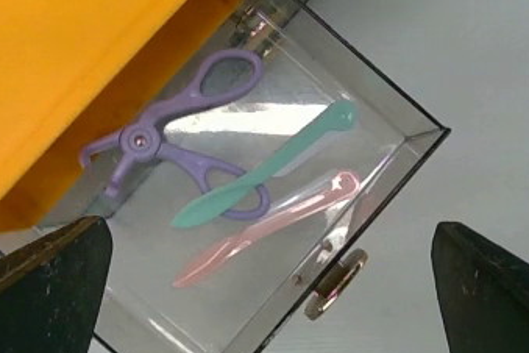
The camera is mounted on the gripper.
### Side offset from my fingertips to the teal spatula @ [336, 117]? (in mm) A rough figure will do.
Right by 26 millimetres.

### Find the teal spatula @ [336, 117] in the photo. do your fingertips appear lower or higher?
Lower.

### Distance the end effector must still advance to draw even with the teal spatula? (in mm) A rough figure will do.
127 millimetres.

